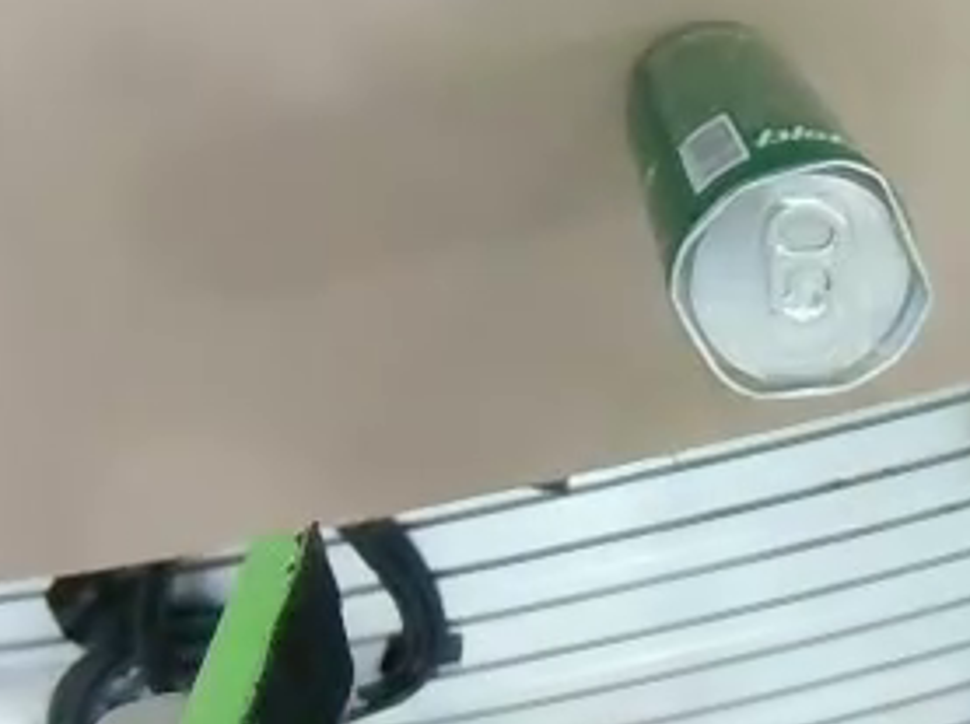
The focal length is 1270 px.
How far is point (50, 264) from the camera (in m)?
0.369
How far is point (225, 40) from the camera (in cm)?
35.2
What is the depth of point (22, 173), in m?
0.358
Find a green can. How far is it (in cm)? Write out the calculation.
Position in the image: (793, 267)
Edge pixels: (660, 240), (881, 171)
Apparent size = √((881 − 660)² + (240 − 171)²) = 232 px
Actual size ≈ 4.6 cm
Distance = focal length × actual size ÷ apparent size = 1270 × 4.6 ÷ 232 = 25.2 cm
